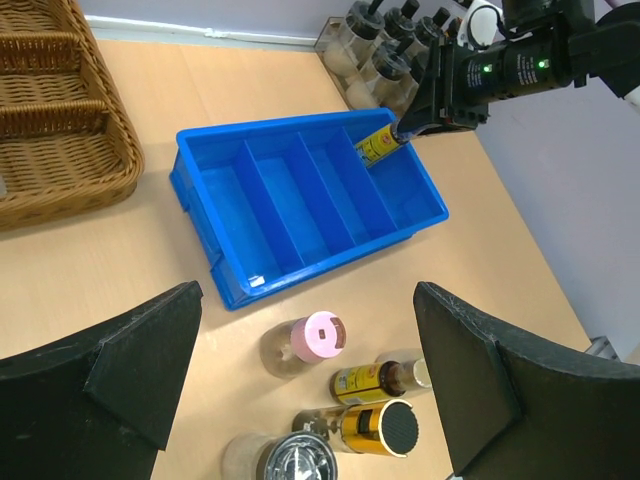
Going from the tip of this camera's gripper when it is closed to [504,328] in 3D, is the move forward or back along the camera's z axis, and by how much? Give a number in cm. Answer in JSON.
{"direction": "back", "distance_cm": 5.5}

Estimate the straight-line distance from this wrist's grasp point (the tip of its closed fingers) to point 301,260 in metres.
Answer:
0.309

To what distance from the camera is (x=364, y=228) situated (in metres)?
0.595

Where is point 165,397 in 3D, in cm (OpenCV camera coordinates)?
(-4.7, 4.6, 11.7)

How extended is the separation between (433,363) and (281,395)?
1.157ft

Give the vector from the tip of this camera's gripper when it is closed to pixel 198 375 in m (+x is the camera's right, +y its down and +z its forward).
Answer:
(-0.126, 0.121, 0.263)

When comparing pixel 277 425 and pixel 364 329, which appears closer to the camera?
pixel 277 425

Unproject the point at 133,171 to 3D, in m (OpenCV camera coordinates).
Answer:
(-0.195, -0.076, 0.400)

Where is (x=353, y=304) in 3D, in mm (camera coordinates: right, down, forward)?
(42, 81, 540)

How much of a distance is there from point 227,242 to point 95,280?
0.470 ft

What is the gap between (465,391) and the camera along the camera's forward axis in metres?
0.100

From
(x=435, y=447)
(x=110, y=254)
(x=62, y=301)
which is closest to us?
(x=62, y=301)

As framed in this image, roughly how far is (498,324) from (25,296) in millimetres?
423

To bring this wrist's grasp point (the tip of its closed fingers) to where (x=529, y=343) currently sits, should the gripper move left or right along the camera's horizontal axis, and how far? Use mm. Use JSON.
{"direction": "right", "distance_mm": 51}

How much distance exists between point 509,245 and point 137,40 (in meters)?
0.725

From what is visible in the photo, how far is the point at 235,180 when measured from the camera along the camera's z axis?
523mm

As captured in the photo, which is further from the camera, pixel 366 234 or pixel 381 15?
pixel 381 15

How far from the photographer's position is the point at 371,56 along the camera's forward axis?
2.131 ft

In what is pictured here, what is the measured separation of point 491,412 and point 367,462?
44.0 cm

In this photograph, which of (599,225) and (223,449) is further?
(599,225)

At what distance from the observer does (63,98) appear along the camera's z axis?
450mm

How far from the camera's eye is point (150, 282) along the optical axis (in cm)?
42.6

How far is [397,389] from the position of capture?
38.6 centimetres

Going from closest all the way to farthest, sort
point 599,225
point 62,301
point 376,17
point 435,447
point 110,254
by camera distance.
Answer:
point 62,301
point 110,254
point 435,447
point 376,17
point 599,225

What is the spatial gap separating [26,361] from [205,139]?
0.399m

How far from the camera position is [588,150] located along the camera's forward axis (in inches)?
28.35

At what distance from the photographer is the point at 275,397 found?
442 millimetres
